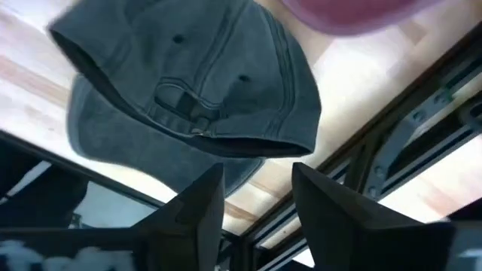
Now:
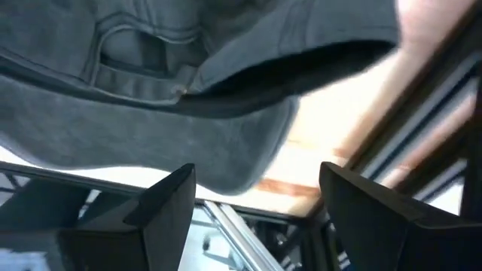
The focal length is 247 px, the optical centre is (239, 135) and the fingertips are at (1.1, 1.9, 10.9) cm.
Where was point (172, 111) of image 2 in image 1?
[184, 140]
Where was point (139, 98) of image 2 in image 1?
[168, 127]
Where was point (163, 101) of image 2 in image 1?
[183, 134]
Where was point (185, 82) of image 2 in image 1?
[203, 128]
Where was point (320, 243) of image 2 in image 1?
[247, 256]
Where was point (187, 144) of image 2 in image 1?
[181, 163]
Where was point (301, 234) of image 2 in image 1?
[233, 249]
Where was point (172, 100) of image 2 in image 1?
[188, 135]
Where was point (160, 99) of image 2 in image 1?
[181, 132]
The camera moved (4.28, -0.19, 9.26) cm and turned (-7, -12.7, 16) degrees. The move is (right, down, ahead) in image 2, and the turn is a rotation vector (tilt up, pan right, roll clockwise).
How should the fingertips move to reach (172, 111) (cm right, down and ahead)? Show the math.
Match in image 1: (184, 140)
Lens distortion: small
With the camera's turn undone = (184, 140) rotated by (7, 12.7, -16) degrees = (238, 117)
Shift in x = 238 − 172 = 66 px
Pixels from centre = 238 − 239 = -1 px
Depth = (focal length × move right − pixels from centre × move ahead) ÷ shift = (247 × 4.28 − (-1) × 9.26) ÷ 66 = (1057.16 − (-9.26)) ÷ 66 = 1066.42 ÷ 66 = 16.2 cm
Right of the camera = (x − centre x) × depth ÷ focal length = (172 − 239) × 16.2 ÷ 247 = -4.4 cm
Down from the camera = (y − centre y) × depth ÷ focal length = (111 − 135) × 16.2 ÷ 247 = -1.6 cm
From the fingertips = (right, down, depth) − fingertips = (-4.4, -1.6, 16.2) − (1.1, 1.9, 10.9) = (-5.5, -3.5, 5.3) cm
If I closed now, would that point be between the fingertips? no
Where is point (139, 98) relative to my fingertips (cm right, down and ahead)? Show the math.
Match in image 1: (168, 127)
Lens distortion: small
With the camera's turn undone = (168, 127) rotated by (7, 12.7, -16) degrees = (220, 110)
Shift in x = 220 − 139 = 81 px
Pixels from centre = 220 − 239 = -19 px
Depth = (focal length × move right − pixels from centre × move ahead) ÷ shift = (247 × 4.28 − (-19) × 9.26) ÷ 81 = (1057.16 − (-175.94)) ÷ 81 = 1233.1 ÷ 81 = 15.2 cm
Right of the camera = (x − centre x) × depth ÷ focal length = (139 − 239) × 15.2 ÷ 247 = -6.2 cm
Down from the camera = (y − centre y) × depth ÷ focal length = (98 − 135) × 15.2 ÷ 247 = -2.3 cm
From the fingertips = (right, down, depth) − fingertips = (-6.2, -2.3, 15.2) − (1.1, 1.9, 10.9) = (-7.3, -4.2, 4.3) cm
If I closed now, would that point be between the fingertips? no
